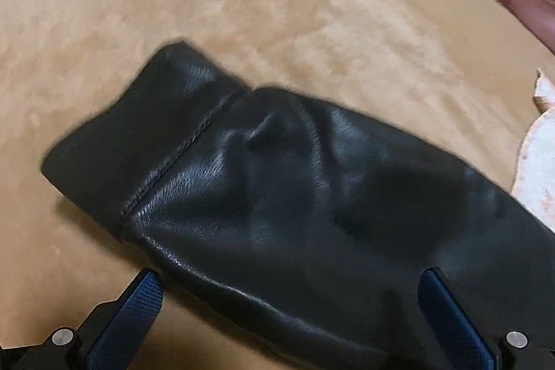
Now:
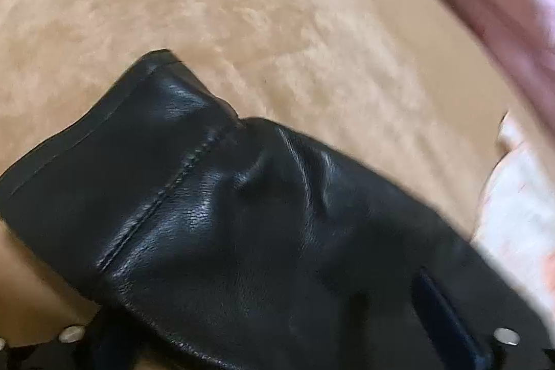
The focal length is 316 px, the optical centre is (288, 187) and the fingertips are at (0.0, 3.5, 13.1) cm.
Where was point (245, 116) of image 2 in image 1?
[259, 86]
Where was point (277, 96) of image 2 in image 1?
[297, 71]
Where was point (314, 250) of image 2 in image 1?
[329, 194]
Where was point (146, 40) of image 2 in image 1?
[174, 38]
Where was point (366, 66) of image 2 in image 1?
[384, 38]
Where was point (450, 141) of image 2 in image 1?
[479, 101]
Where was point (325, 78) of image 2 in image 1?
[342, 51]
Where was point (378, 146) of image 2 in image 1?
[400, 107]
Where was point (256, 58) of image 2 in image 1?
[275, 41]
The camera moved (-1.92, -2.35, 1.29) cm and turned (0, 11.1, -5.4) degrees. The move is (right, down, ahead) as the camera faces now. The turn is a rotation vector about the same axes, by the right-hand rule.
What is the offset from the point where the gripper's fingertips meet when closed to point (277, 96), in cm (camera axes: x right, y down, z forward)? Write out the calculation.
Same point in image 1: (297, 71)
Lens distortion: small
Corrected for the turn = (297, 71) rotated by (0, -11.1, 5.4) degrees = (246, 68)
Parallax in x = 246 − 277 = -31 px
Pixels from centre = 246 − 288 = -42 px
Depth = (focal length × move right − pixels from centre × move ahead) / parallax = (316 × (-1.92) − (-42) × 1.29) / (-31) = (-606.72 − (-54.18)) / (-31) = -552.54 / (-31) = 17.8 cm
Right of the camera ≈ -0.6 cm
Down from the camera ≈ -5.3 cm
From the fingertips = (right, down, depth) − fingertips = (-0.6, -5.3, 17.8) − (0.0, 3.5, 13.1) = (-0.6, -8.8, 4.7) cm
Between the fingers? no
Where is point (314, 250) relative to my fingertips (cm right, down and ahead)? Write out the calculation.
Same point in image 1: (329, 194)
Lens distortion: small
Corrected for the turn = (329, 194) rotated by (0, -11.1, 5.4) degrees = (267, 195)
Parallax in y = 195 − 250 = -55 px
Pixels from centre = 195 − 187 = 8 px
Depth = (focal length × move down − pixels from centre × move ahead) / parallax = (316 × (-2.35) − 8 × 1.29) / (-55) = (-742.6 − 10.32) / (-55) = -752.92 / (-55) = 13.7 cm
Right of the camera = (x − centre x) × depth / focal length = (314 − 288) × 13.7 / 316 = 1.1 cm
Down from the camera = (y − centre y) × depth / focal length = (250 − 187) × 13.7 / 316 = 2.7 cm
From the fingertips = (right, down, depth) − fingertips = (1.1, 2.7, 13.7) − (0.0, 3.5, 13.1) = (1.1, -0.8, 0.6) cm
Between the fingers? maybe
